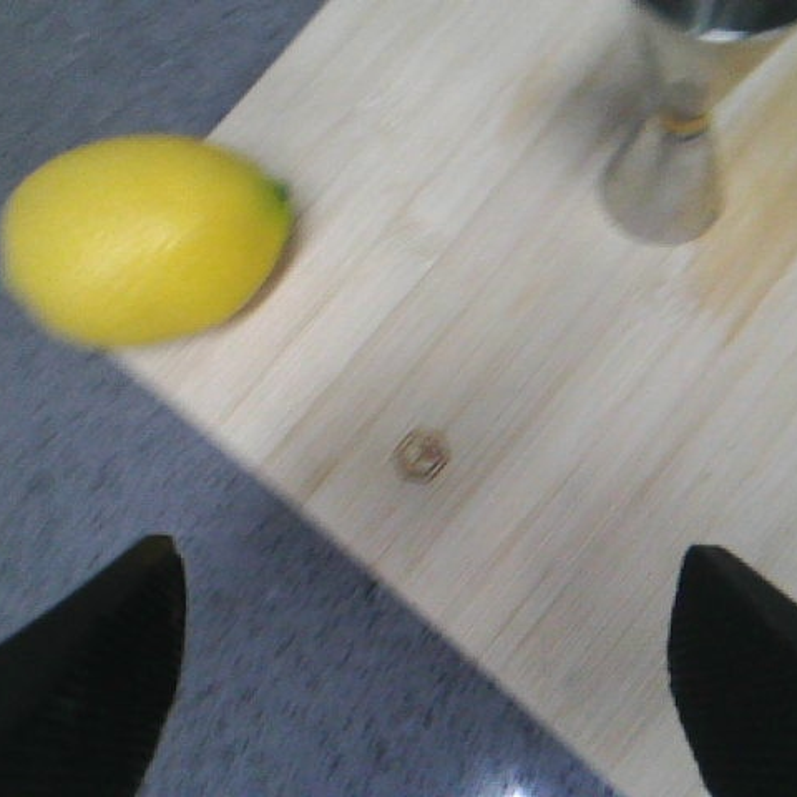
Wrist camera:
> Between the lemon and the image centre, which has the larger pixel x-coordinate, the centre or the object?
The centre.
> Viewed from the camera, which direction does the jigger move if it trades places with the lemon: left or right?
Left.
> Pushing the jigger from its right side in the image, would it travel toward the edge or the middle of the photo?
The middle.
